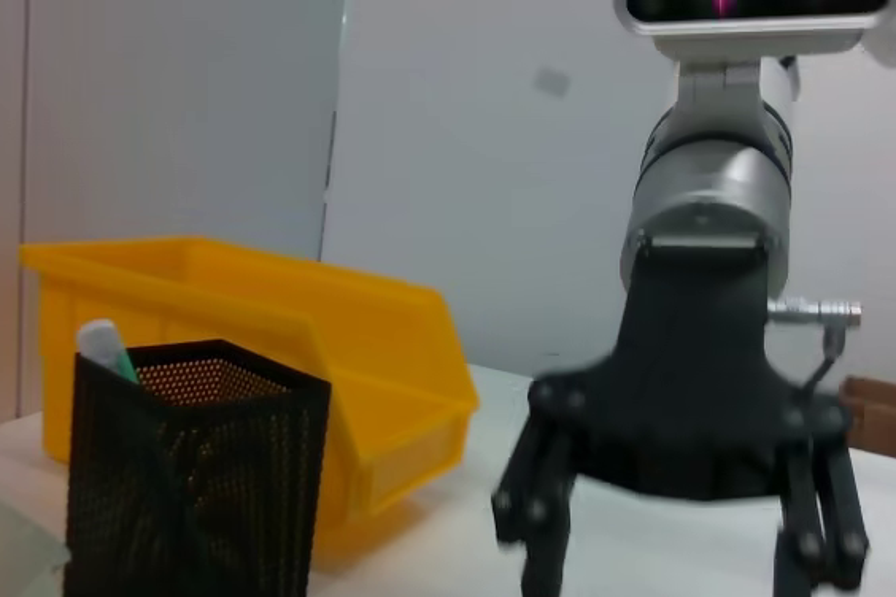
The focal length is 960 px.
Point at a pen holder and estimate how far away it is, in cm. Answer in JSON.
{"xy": [196, 464], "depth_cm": 33.3}
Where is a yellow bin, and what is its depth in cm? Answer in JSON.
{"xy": [372, 334], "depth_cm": 56.0}
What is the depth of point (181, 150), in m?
0.707
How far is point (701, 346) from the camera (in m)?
0.327
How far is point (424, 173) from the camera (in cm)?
92.8
